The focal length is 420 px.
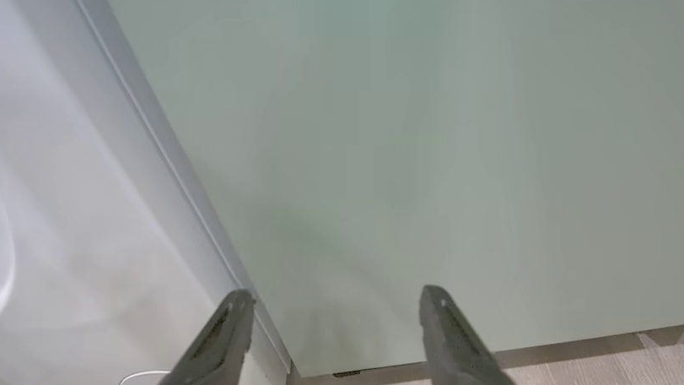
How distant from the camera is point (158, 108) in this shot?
0.814ft

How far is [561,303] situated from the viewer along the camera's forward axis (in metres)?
0.365

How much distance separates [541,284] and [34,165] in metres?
0.376

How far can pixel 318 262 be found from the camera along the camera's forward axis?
1.022 ft

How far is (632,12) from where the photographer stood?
0.213 m

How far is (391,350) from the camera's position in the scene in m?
0.398

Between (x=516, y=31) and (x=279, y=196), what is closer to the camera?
(x=516, y=31)

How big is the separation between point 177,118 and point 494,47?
17.2 cm

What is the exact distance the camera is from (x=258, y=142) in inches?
9.57

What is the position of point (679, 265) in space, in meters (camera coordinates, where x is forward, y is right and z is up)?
(0.344, 0.284, -0.061)

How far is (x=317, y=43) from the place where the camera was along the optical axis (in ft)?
0.695

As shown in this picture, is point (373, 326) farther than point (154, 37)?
Yes

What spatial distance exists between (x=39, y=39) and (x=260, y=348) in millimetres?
321

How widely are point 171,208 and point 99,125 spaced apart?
7.1cm

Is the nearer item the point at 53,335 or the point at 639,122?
the point at 639,122

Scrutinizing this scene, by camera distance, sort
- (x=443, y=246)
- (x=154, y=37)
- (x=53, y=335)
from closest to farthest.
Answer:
(x=154, y=37), (x=443, y=246), (x=53, y=335)

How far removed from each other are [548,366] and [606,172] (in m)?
0.306

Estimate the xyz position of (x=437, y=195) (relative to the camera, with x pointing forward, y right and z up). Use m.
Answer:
(0.278, 0.063, -0.003)

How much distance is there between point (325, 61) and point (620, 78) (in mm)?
163

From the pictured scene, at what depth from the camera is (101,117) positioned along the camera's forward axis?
225mm

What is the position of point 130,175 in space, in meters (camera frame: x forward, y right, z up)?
(0.247, -0.128, 0.010)

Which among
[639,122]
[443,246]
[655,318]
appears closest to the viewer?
[639,122]

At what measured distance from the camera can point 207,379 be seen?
0.237 feet
